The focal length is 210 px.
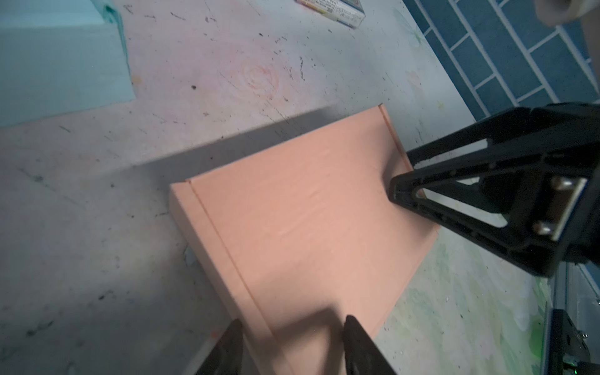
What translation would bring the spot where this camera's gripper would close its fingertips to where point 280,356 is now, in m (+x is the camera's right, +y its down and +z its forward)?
(-0.004, 0.004, -0.012)

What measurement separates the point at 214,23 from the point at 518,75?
0.552m

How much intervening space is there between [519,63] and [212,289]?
2.033 ft

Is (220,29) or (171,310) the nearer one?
(171,310)

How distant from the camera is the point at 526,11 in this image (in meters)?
0.369

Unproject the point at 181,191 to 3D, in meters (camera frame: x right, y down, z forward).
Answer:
(-0.041, -0.005, 0.079)

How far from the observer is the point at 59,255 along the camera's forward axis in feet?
0.305

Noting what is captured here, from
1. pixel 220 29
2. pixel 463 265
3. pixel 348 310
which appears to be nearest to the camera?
pixel 348 310

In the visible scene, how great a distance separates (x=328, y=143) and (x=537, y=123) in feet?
0.416

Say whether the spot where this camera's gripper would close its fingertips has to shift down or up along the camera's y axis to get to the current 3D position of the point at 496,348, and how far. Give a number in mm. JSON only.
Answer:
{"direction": "down", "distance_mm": 92}

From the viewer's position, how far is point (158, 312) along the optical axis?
0.103 m

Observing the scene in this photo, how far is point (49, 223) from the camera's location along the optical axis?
3.73 inches

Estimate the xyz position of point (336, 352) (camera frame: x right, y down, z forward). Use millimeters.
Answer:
(20, 62, 95)

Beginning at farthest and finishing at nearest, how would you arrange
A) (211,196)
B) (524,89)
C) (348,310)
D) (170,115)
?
(524,89) → (170,115) → (348,310) → (211,196)

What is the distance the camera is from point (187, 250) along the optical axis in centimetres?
11.6

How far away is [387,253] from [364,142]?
6.9 centimetres

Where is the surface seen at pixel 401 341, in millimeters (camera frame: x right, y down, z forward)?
(87, 101, 167)

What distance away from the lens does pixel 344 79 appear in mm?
242

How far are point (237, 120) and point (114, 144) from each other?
2.96 inches

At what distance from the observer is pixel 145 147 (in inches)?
4.82

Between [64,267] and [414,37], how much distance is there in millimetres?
554

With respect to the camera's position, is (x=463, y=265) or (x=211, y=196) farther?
(x=463, y=265)

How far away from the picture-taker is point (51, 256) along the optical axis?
0.301ft

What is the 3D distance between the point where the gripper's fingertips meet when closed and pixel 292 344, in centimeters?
0.8

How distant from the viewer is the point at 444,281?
216mm

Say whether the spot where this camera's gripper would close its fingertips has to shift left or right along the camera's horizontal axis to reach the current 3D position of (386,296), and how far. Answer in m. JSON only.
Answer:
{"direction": "right", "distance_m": 0.055}
